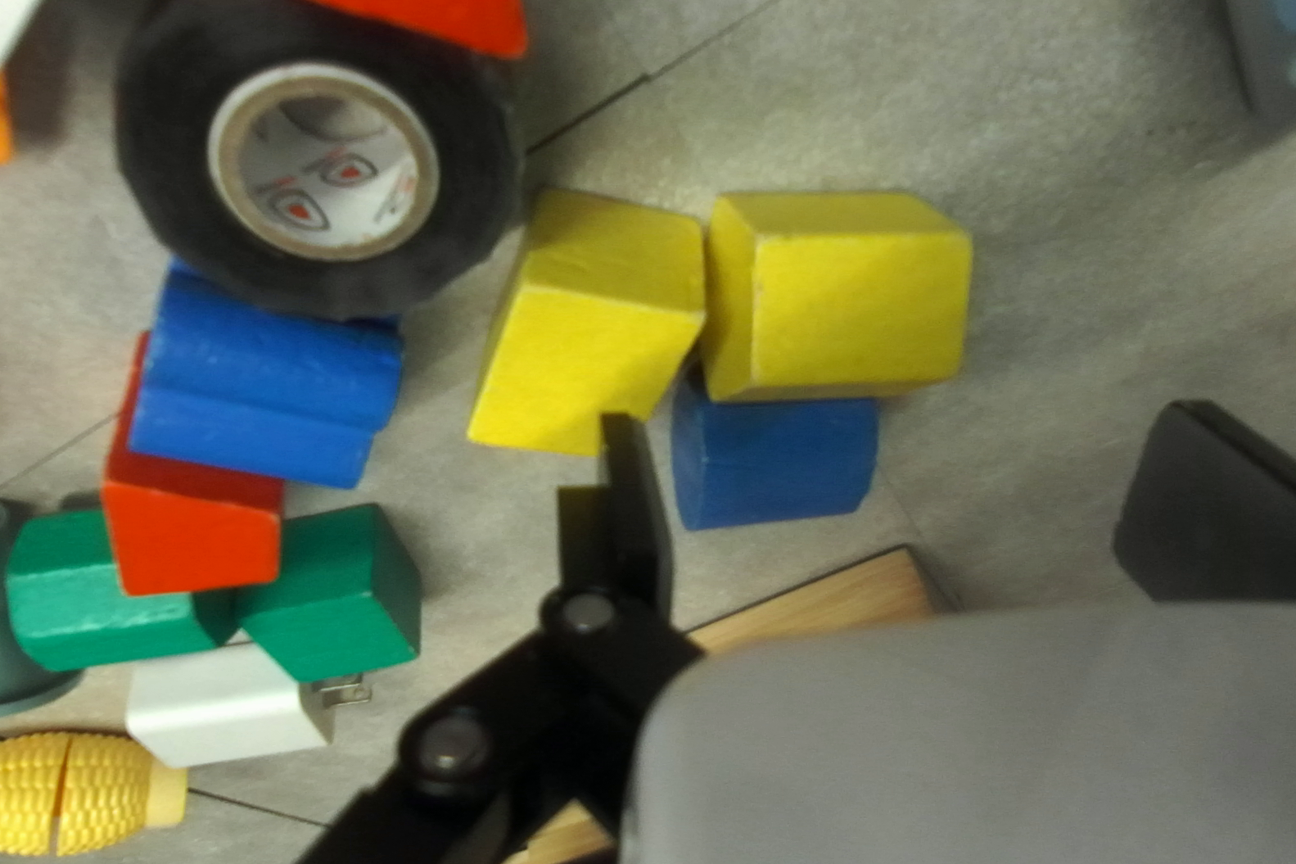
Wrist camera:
Q1. If the photo were cut along a vertical line running between the yellow block seen at (602,307) and the blue block seen at (268,386), which piece would hold the blue block seen at (268,386), the left or right one?
A1. left

Q2. If they were matching objects, which would take up more pixels in this wrist-camera shot, the blue block seen at (268,386) or the green block seen at (328,617)?
A2. the blue block

Q3. Moving straight from the camera at a steady speed, which of the yellow block seen at (602,307) or the green block seen at (328,617) would be reached later?
A3. the green block

Q4. If the yellow block seen at (602,307) were pushed sideways until it fit snugly against the blue block seen at (268,386), which way would it travel in the photo, left or right?
A4. left

